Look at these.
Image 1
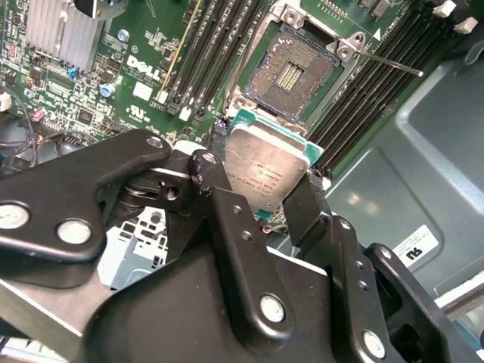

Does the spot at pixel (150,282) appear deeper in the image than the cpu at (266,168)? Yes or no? No
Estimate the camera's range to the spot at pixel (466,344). 85 millimetres
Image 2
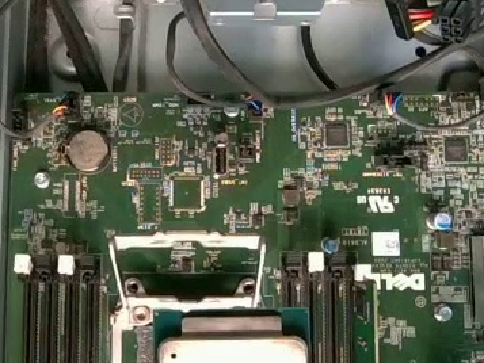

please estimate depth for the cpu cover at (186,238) 261 millimetres
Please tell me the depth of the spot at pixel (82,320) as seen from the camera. 256 millimetres
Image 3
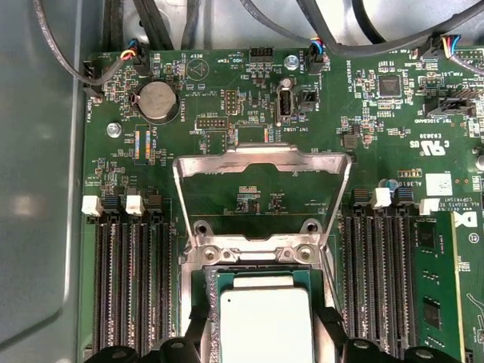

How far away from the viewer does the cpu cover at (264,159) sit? 108 millimetres
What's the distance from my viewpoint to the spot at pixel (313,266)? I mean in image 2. 248 millimetres
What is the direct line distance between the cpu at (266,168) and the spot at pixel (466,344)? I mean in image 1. 96 millimetres
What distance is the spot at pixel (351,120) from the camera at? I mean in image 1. 245 millimetres
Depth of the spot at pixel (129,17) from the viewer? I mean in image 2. 278 millimetres
